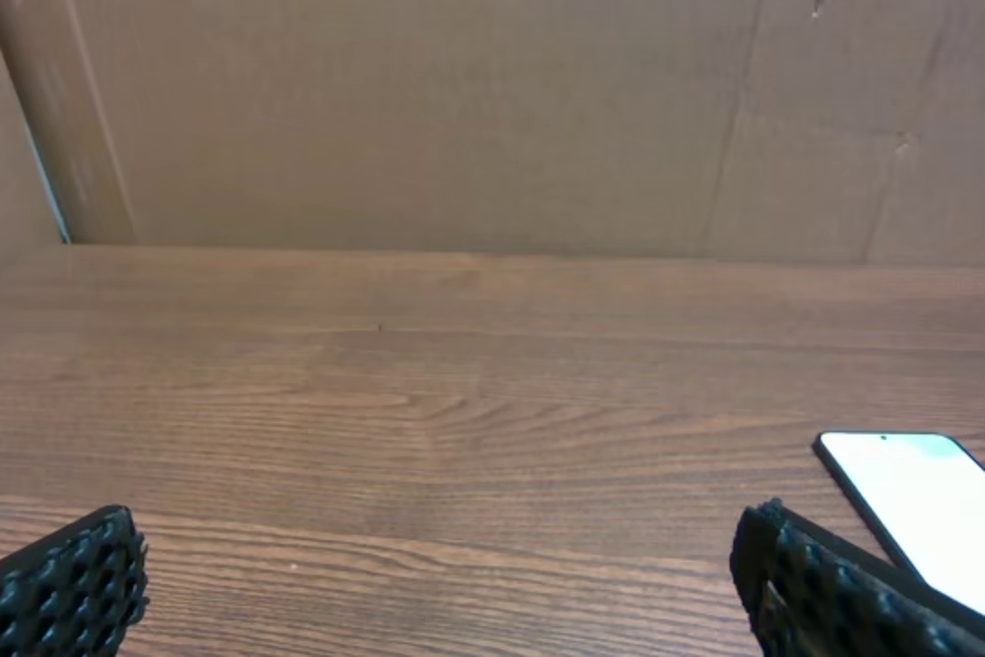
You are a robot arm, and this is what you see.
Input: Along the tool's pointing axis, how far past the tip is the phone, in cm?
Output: About 16.2 cm.
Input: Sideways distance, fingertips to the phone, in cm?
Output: Right by 25.9 cm.
